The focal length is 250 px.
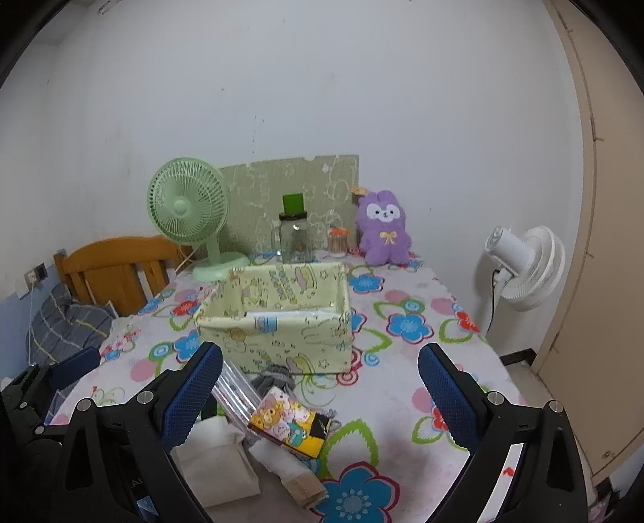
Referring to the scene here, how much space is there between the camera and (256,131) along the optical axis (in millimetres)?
608

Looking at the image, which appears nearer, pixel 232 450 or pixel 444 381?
pixel 444 381

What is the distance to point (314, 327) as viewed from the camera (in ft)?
0.88

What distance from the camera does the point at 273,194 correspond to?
69.0 centimetres

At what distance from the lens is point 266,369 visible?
28.1 cm

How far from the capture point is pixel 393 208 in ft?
2.04

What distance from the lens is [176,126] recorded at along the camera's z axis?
1.905 ft

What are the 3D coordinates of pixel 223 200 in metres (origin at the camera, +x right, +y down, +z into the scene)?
(-0.216, -0.169, 0.507)

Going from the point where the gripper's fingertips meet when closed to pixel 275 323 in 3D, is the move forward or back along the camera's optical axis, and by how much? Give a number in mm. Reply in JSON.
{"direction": "forward", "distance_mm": 139}

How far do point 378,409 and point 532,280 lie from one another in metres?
0.62

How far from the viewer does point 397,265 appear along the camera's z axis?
0.61m

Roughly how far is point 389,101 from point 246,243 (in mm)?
617

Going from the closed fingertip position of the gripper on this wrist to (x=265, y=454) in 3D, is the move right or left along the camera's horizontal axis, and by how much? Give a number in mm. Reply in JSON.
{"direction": "left", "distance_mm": 54}

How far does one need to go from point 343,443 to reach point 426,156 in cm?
73.1

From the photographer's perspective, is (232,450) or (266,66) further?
(266,66)

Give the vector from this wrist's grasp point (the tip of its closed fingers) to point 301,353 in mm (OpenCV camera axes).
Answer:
(-24, 59, 162)

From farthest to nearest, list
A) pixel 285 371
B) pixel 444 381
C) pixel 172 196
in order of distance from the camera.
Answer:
pixel 172 196, pixel 285 371, pixel 444 381

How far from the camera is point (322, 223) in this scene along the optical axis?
28.66 inches

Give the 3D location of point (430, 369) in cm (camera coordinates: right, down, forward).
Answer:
(4.9, 4.1, 9.6)

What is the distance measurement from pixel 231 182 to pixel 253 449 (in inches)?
27.05

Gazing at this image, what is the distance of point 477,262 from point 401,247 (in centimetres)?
40.0

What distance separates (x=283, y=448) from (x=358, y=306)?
0.987ft

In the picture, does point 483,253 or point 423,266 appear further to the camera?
point 483,253

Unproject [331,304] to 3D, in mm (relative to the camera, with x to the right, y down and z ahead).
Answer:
(20, 49, 421)

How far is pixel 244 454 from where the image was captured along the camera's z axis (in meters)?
0.19

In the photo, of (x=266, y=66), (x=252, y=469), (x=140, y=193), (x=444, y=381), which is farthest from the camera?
(x=140, y=193)

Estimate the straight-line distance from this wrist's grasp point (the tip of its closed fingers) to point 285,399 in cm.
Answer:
13.7
